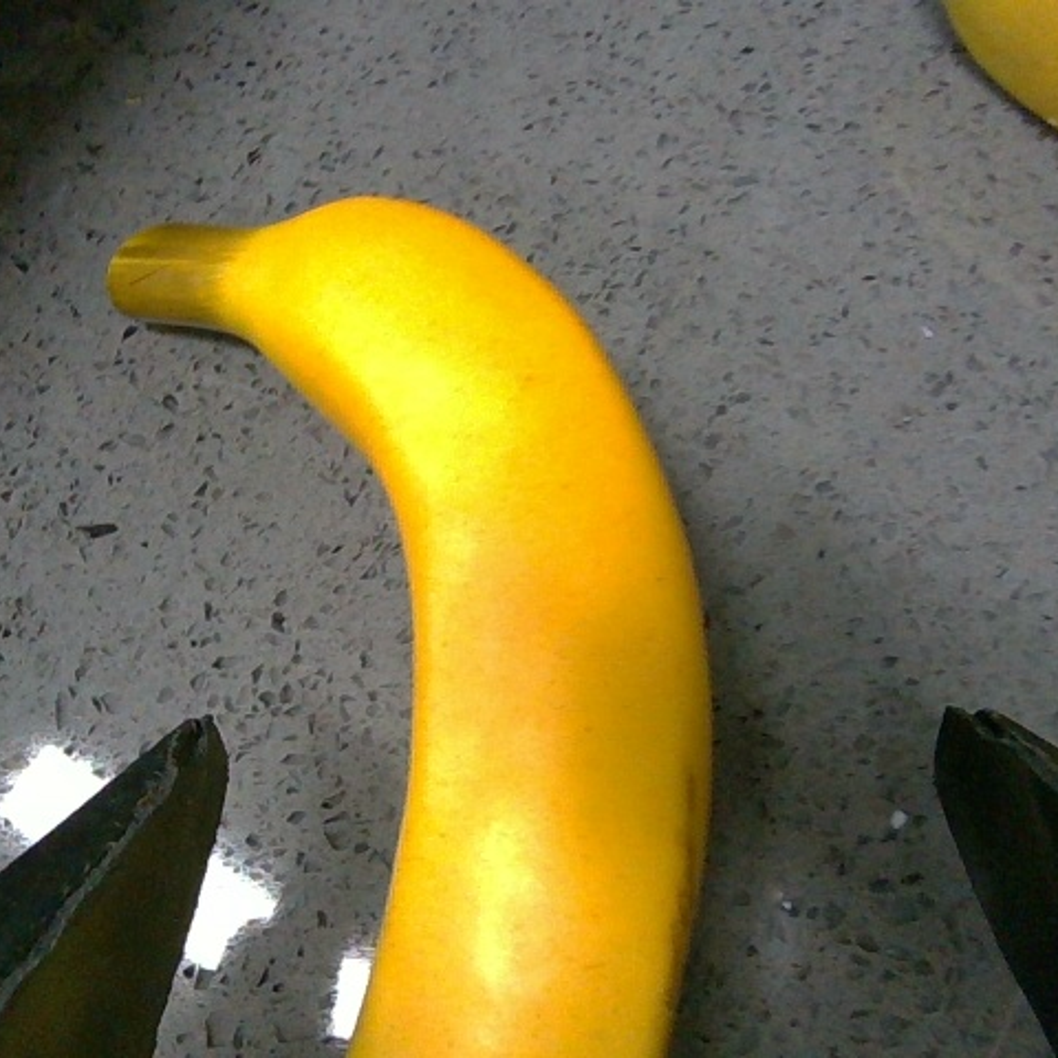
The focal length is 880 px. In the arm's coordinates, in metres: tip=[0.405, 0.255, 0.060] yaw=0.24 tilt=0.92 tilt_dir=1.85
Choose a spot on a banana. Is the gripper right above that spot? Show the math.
Banana: at (525, 620)
Spot straight below the gripper: (551, 736)
Gap right in the image ≈ -0.002 m
Gap up in the image ≈ 0.012 m
Image right, in the arm's axes = (cos(yaw), sin(yaw)) = (cos(0.24), sin(0.24)) = (0.971, 0.238)
Image up, in the arm's axes = (-sin(yaw), cos(yaw)) = (-0.238, 0.971)
Move = gap right × image right + gap up × image up = -0.002 × (0.971, 0.238) + 0.012 × (-0.238, 0.971) = (-0.005, 0.011) m
Goal = tip + move = (0.405, 0.255) + (-0.005, 0.011) = (0.400, 0.266) m
Distance to move = √((-0.005)² + 0.011²) = 0.012 m
Lined up (within 0.02 m)? 0.012 < 0.02, so yes
